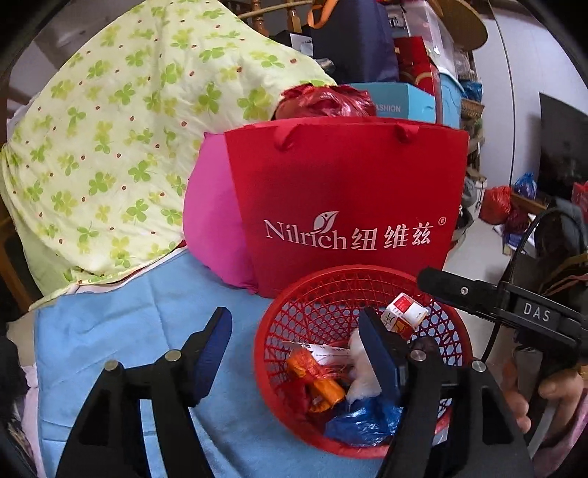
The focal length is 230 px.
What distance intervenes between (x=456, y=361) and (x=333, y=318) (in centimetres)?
19.1

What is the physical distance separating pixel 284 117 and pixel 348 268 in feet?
1.14

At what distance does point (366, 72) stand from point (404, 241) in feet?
1.70

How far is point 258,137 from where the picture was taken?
246 mm

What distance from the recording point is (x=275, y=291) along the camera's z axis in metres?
0.43

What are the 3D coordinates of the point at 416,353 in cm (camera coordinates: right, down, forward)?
(5.1, 4.1, 7.6)

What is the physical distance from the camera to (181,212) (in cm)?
80.1

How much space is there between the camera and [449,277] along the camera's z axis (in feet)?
0.40

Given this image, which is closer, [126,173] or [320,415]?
[320,415]

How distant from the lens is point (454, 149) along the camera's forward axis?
204 millimetres

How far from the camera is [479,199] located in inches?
49.77

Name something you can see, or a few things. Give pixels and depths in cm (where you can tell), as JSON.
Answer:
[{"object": "pink bag", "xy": [212, 227], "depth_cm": 45.1}, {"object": "light blue box", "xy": [400, 105], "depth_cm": 41.6}, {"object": "pale green quilt", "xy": [110, 128]}, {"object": "blue cloth", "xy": [121, 331], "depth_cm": 40.1}, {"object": "red paper shopping bag", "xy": [346, 199], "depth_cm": 25.7}, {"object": "crumpled red plastic bag", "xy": [327, 103], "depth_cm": 35.0}]

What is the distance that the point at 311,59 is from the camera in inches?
18.63

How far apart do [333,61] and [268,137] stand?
528mm

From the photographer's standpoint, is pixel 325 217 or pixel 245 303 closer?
pixel 325 217

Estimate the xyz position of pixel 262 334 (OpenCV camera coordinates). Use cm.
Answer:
(-3.1, 8.2, 21.7)

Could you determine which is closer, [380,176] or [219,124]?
[380,176]

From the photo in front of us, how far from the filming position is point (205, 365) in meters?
0.08
